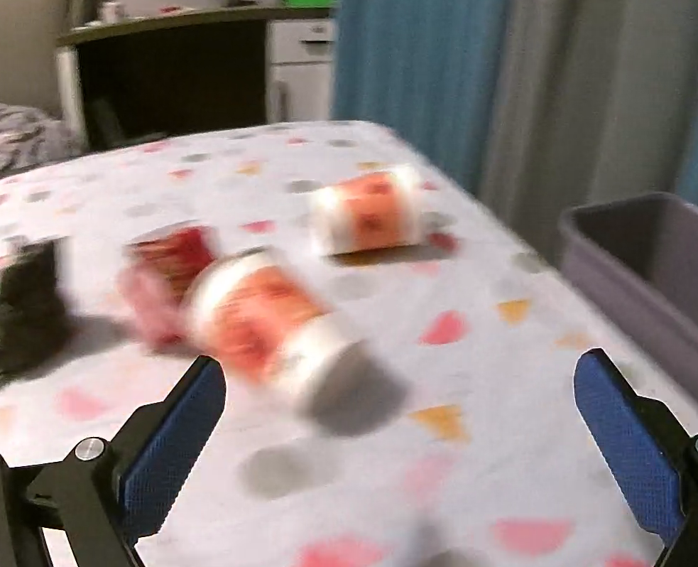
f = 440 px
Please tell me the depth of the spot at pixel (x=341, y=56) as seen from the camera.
In this image, the depth of the spot at pixel (x=341, y=56) is roughly 122.2 cm.
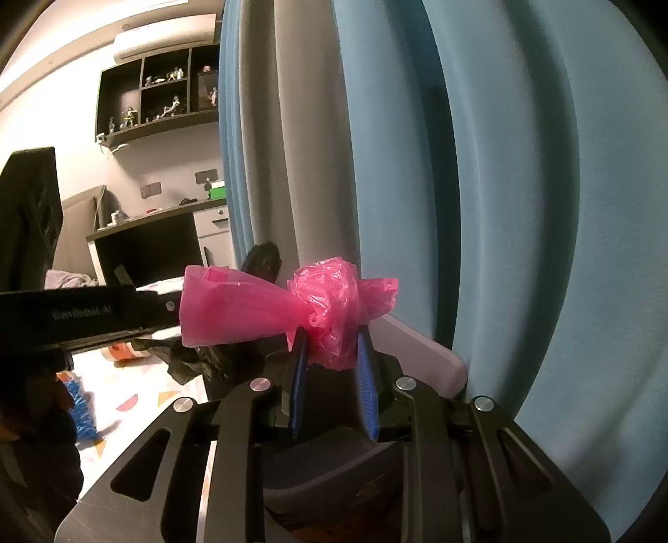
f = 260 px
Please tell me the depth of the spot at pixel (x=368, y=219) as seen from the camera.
In this image, the depth of the spot at pixel (x=368, y=219) is roughly 31.1 cm.
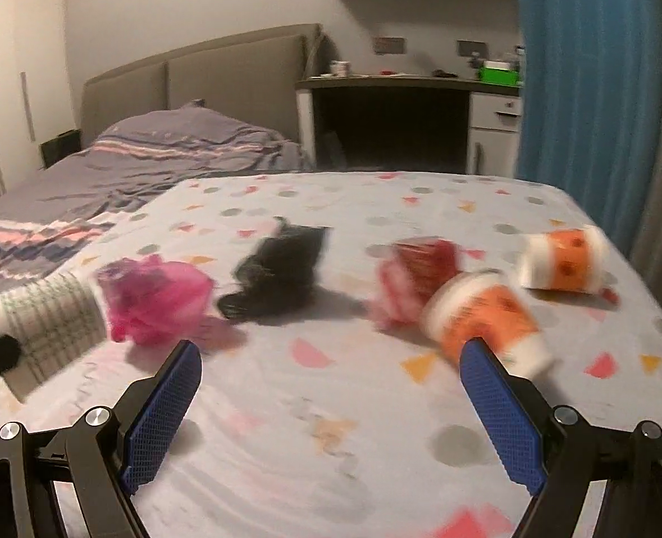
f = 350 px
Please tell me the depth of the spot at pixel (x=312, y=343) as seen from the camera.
In this image, the depth of the spot at pixel (x=312, y=343) is roughly 27.3 cm.
